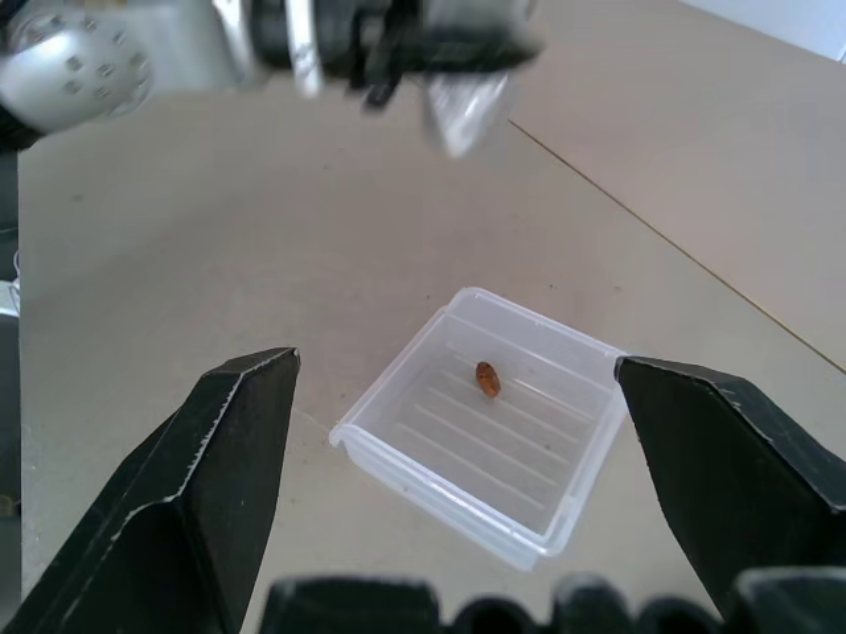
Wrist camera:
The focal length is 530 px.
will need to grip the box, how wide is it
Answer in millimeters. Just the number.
108
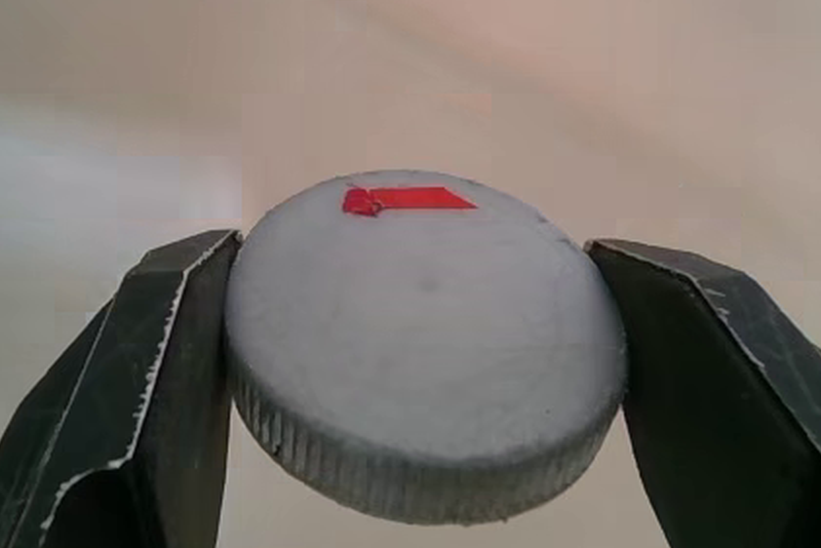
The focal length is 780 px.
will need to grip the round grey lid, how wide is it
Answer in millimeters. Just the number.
43
